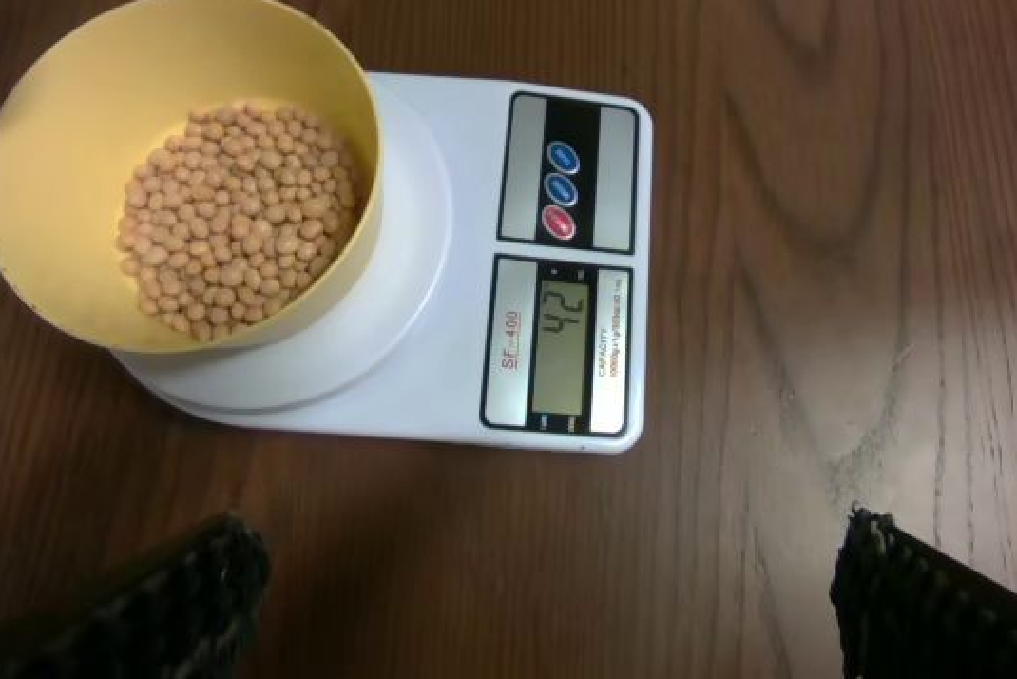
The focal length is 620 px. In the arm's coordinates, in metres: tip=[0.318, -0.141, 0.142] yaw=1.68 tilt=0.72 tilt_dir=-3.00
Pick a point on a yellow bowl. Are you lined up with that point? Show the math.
Yellow bowl: pixel (115, 90)
Going straight down, the gripper lands at: (561, 523)
Offset right in the image ≈ -0.152 m
Offset up in the image ≈ 0.142 m
Image right, in the arm's axes = (cos(yaw), sin(yaw)) = (cos(1.68), sin(1.68)) = (-0.109, 0.994)
Image up, in the arm's axes = (-sin(yaw), cos(yaw)) = (-0.994, -0.109)
Move = offset right × image right + offset up × image up = -0.152 × (-0.109, 0.994) + 0.142 × (-0.994, -0.109) = (-0.125, -0.167) m
Goal = tip + move = (0.318, -0.141) + (-0.125, -0.167) = (0.193, -0.308) m
Length of the move = √((-0.125)² + (-0.167)²) = 0.209 m
Lined up (within 0.02 m)? 0.209 ≥ 0.02, so no
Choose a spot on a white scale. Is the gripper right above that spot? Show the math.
White scale: pixel (561, 280)
Going straight down, the gripper lands at: (561, 523)
Offset right in the image ≈ 0.000 m
Offset up in the image ≈ 0.094 m
Image right, in the arm's axes = (cos(yaw), sin(yaw)) = (cos(1.68), sin(1.68)) = (-0.109, 0.994)
Image up, in the arm's axes = (-sin(yaw), cos(yaw)) = (-0.994, -0.109)
Move = offset right × image right + offset up × image up = 0.000 × (-0.109, 0.994) + 0.094 × (-0.994, -0.109) = (-0.093, -0.010) m
Goal = tip + move = (0.318, -0.141) + (-0.093, -0.010) = (0.225, -0.151) m
Length of the move = √((-0.093)² + (-0.010)²) = 0.094 m
Lined up (within 0.02 m)? 0.094 ≥ 0.02, so no
